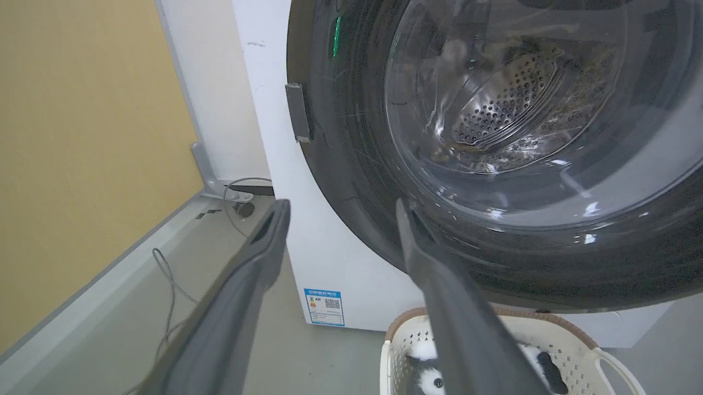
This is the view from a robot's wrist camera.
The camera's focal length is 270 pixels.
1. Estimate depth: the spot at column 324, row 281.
471 mm
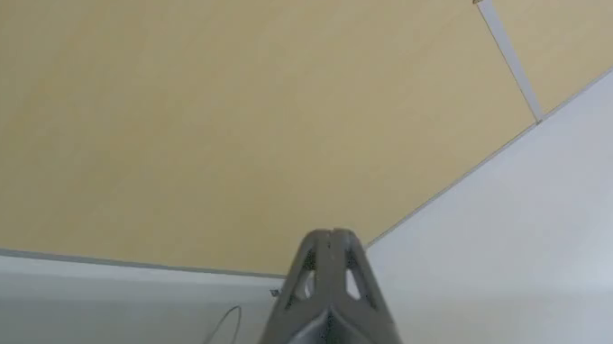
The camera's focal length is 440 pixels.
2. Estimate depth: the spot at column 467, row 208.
1038 mm
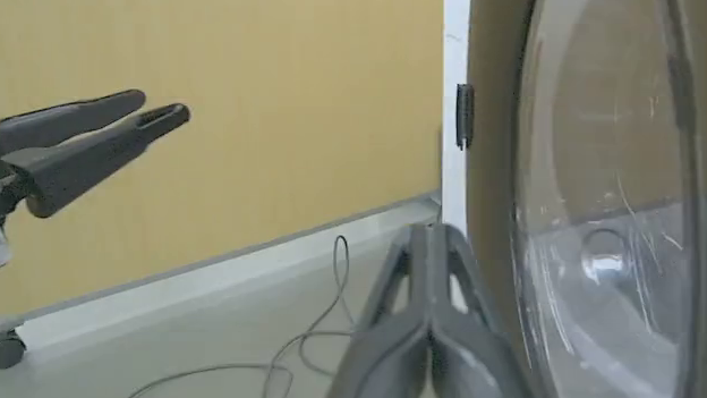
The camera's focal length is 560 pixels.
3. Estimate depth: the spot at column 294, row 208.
1204 mm
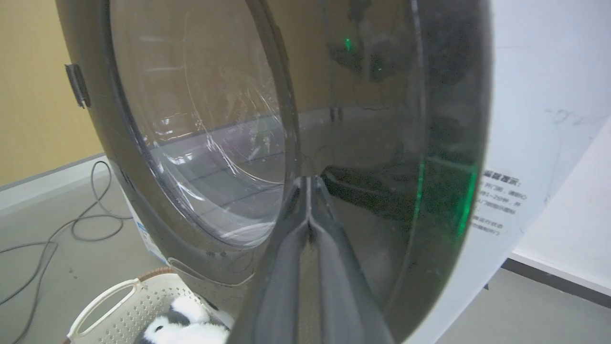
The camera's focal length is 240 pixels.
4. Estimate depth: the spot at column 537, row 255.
626 mm
